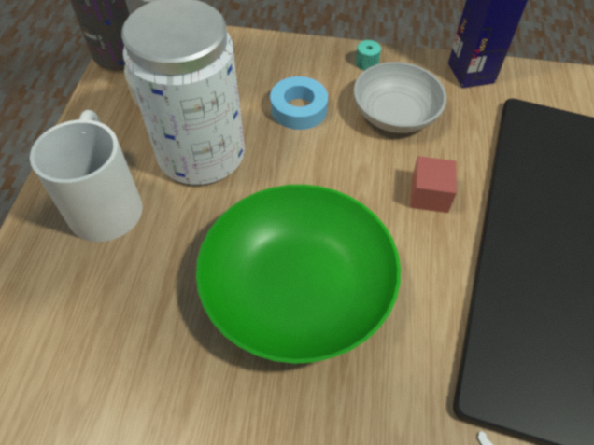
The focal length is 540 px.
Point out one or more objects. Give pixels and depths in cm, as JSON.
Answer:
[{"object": "block", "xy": [433, 184], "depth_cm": 48.6}, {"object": "bowl", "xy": [298, 273], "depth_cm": 46.7}]

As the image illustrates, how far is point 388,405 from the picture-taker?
0.408 m

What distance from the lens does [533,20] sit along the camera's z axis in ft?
6.960

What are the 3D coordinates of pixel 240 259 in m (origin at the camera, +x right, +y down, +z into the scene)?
(-0.048, 0.032, 0.469)

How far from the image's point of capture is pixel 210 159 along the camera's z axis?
0.494 m

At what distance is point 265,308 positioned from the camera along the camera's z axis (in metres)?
0.449

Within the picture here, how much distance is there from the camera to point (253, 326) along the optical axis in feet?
1.419

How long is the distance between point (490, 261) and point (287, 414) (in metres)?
0.215

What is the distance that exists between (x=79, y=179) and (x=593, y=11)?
7.774 feet

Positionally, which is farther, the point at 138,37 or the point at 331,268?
the point at 331,268

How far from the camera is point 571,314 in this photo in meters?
0.436

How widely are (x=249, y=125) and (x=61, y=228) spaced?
20.5 cm

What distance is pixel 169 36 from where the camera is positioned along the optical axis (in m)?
0.418

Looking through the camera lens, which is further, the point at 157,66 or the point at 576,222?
the point at 576,222

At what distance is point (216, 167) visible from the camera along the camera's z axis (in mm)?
505

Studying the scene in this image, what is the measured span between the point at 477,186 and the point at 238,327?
0.272 metres

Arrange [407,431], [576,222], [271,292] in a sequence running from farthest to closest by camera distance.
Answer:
[576,222] → [271,292] → [407,431]

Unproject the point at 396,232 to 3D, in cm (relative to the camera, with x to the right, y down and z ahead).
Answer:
(9.1, 0.9, 49.5)
